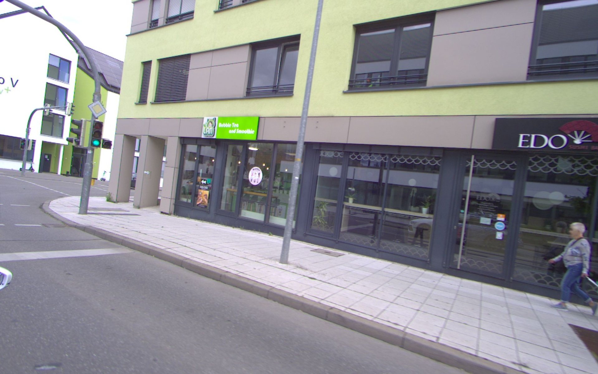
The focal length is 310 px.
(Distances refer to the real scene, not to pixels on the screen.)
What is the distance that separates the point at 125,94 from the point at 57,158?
2926 centimetres

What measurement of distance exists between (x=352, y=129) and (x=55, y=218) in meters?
8.89

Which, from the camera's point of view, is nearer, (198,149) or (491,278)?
(491,278)

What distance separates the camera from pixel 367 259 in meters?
8.02

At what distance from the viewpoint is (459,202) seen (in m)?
7.35

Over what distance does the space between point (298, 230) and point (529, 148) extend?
6.17 meters

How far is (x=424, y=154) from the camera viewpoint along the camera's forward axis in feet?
25.1

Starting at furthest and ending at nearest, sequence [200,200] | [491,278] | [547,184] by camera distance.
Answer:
[547,184]
[200,200]
[491,278]

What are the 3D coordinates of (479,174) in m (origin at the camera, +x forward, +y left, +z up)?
(10.56, -6.16, 0.71)

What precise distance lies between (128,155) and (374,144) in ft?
40.8

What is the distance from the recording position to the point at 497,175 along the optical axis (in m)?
10.3

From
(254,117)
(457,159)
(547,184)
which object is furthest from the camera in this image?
(547,184)

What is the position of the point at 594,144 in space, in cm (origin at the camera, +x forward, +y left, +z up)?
(590, -566, 95)

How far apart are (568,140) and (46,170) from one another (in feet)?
148

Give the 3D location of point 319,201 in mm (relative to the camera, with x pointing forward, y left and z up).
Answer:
(10384, -630, -202)

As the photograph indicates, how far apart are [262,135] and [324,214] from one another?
335 cm

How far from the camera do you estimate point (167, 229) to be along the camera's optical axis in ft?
28.9

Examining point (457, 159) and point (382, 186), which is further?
point (382, 186)

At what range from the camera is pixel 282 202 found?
12.2 m

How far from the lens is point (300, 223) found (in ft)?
31.6

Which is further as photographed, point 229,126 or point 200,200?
point 200,200

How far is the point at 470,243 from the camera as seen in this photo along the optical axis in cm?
911

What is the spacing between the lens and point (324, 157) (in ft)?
33.9
